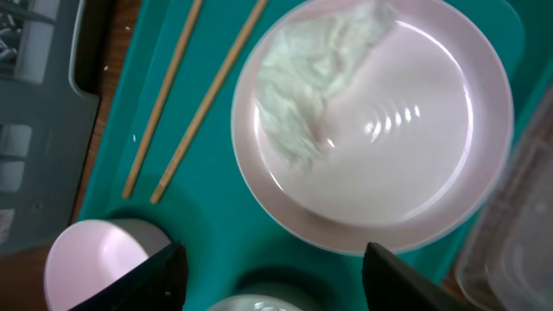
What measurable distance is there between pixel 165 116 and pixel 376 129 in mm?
183

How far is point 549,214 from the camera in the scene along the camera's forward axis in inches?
7.14

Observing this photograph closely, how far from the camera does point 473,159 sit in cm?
18.2

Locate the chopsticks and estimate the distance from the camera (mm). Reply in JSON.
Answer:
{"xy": [207, 104], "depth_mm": 242}

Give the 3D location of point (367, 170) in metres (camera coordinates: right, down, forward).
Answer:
(0.070, 0.012, 0.210)

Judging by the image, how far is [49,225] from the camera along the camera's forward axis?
0.922ft

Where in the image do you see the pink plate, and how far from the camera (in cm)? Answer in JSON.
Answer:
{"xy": [415, 164], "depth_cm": 19.9}

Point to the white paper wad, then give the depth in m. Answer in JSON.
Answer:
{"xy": [307, 86], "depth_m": 0.215}

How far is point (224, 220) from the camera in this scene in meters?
0.25

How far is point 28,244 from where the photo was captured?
0.879 ft

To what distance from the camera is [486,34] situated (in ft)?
0.60

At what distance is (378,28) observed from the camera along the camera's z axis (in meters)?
0.19

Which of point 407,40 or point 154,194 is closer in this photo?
point 407,40

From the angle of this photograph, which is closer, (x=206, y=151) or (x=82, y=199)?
(x=206, y=151)

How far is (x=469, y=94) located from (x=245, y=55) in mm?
165

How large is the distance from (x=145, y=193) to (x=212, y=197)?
0.232 ft

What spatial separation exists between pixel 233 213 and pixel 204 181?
0.128 ft

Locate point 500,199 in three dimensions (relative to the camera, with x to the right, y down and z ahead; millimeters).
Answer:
(155, 31, 190)

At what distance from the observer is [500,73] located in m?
0.17

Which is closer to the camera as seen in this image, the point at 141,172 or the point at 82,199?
the point at 141,172
